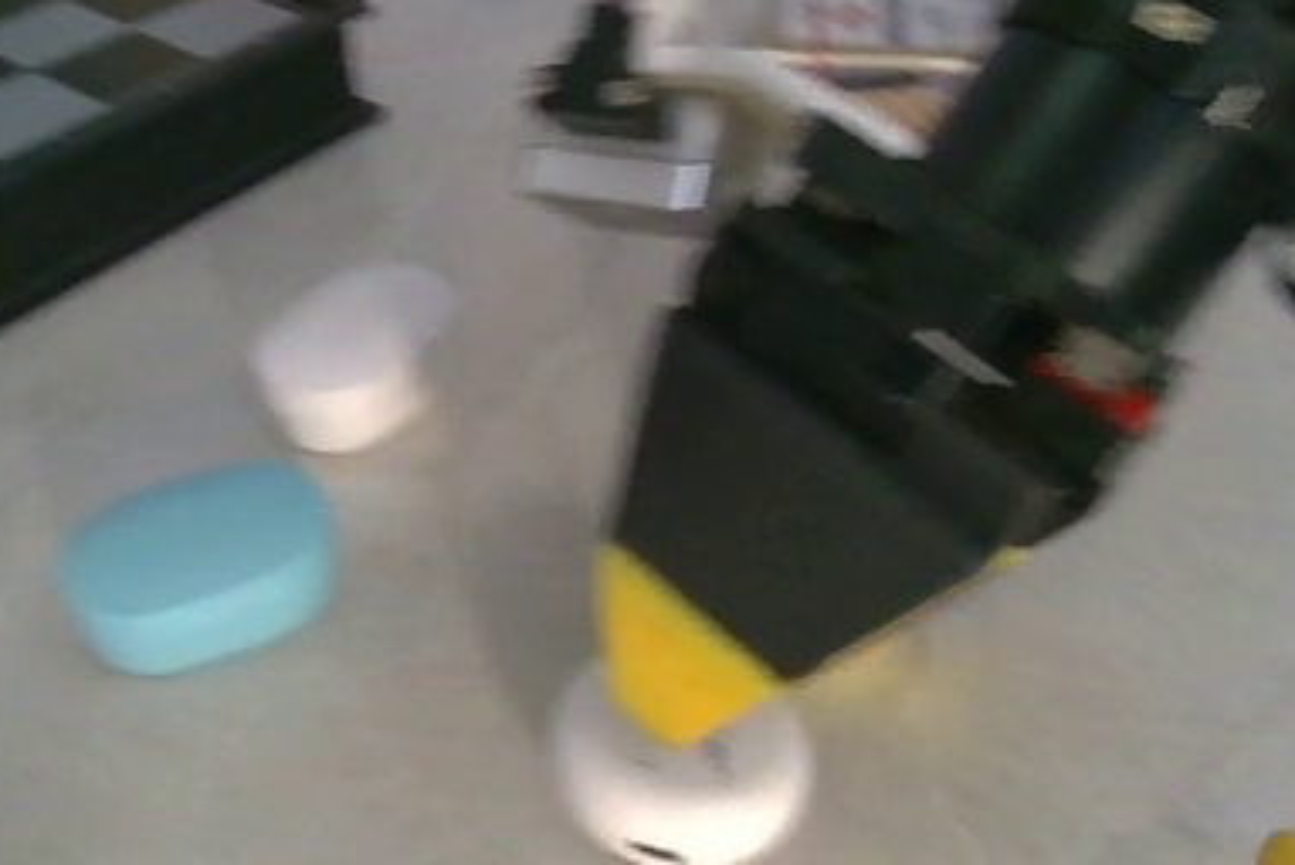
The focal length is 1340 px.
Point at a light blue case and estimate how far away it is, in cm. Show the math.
Position in the image: (215, 564)
Edge pixels: (74, 611), (334, 525)
Apparent size = √((334 - 74)² + (611 - 525)²) = 274 px
Real size ≈ 5.7 cm
Depth = focal length × real size / apparent size = 1340 × 5.7 / 274 = 27.9 cm
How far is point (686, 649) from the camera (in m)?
0.202
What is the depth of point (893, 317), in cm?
19.1
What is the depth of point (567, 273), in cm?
40.4
